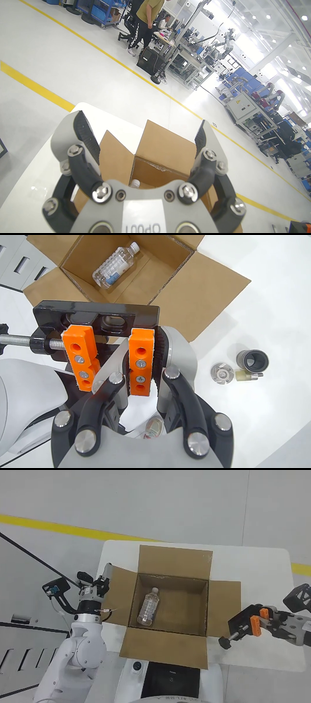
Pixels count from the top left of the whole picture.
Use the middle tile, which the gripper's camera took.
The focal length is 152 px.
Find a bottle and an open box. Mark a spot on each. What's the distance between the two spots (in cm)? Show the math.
Bottle: pixel (116, 264), depth: about 50.1 cm
Open box: pixel (202, 289), depth: about 28.1 cm
Difference in the image plane: about 24.9 cm
Depth difference = 50.1 - 28.1 = 22.0 cm
Total distance = sqrt(difference in the image plane^2 + depth difference^2) = sqrt(24.9^2 + 22.0^2) = 33.2 cm
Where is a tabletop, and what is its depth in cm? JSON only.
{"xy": [274, 289], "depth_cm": 38.0}
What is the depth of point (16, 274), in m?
0.860
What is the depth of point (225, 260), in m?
0.427
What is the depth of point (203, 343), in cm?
43.0
